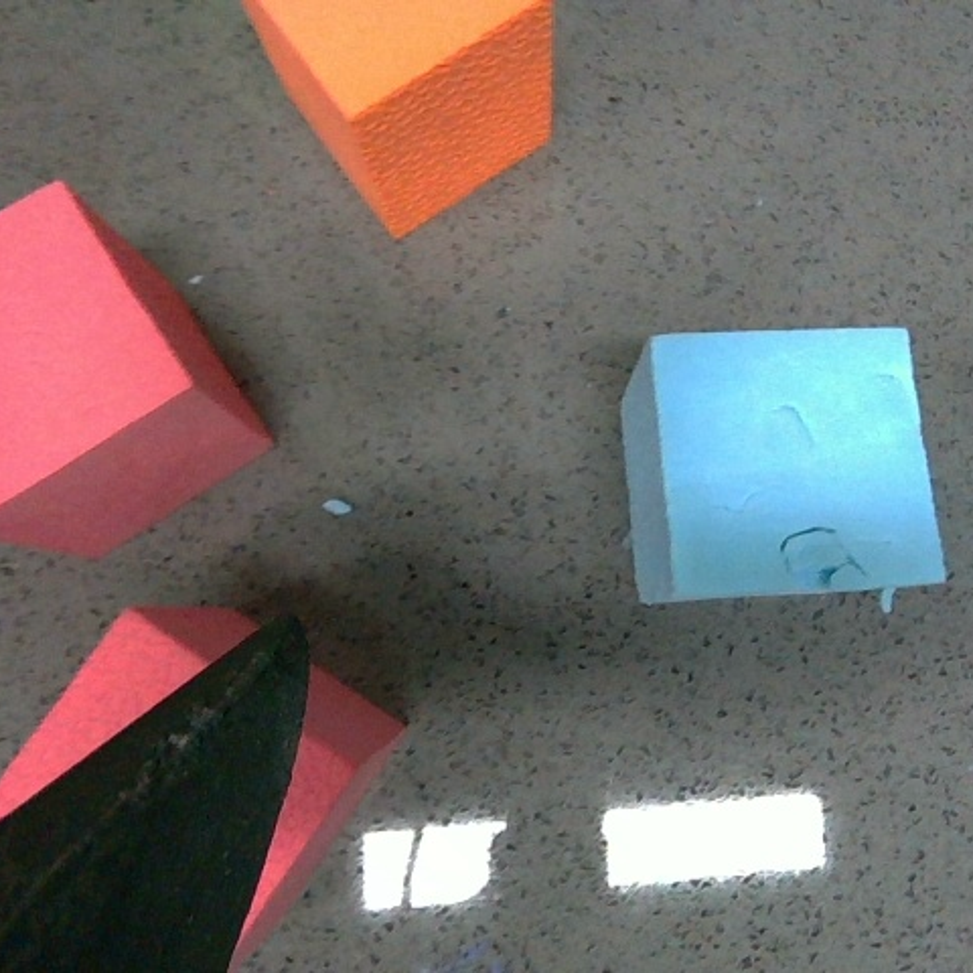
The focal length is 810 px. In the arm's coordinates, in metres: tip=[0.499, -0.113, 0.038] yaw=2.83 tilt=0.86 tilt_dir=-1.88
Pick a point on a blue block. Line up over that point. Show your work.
Blue block: pixel (775, 455)
Where the gripper would land: (594, 720)
Offset right in the picture ≈ 0.037 m
Offset up in the picture ≈ 0.053 m
Picture right, in the arm's axes = (cos(yaw), sin(yaw)) = (cos(2.83), sin(2.83)) = (-0.952, 0.307)
Picture up, in the arm's axes = (-sin(yaw), cos(yaw)) = (-0.307, -0.952)
Move = offset right × picture right + offset up × picture up = 0.037 × (-0.952, 0.307) + 0.053 × (-0.307, -0.952) = (-0.051, -0.039) m
Goal = tip + move = (0.499, -0.113) + (-0.051, -0.039) = (0.448, -0.152) m
Length of the move = √((-0.051)² + (-0.039)²) = 0.064 m
Lined up before the move (within 0.02 m)? 0.064 ≥ 0.02, so no
